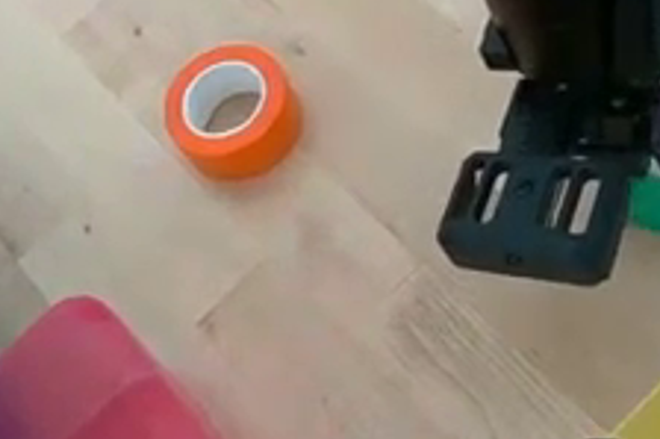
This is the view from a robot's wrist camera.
**Determine the physical width of the orange tape roll. In cm, please.**
6.0

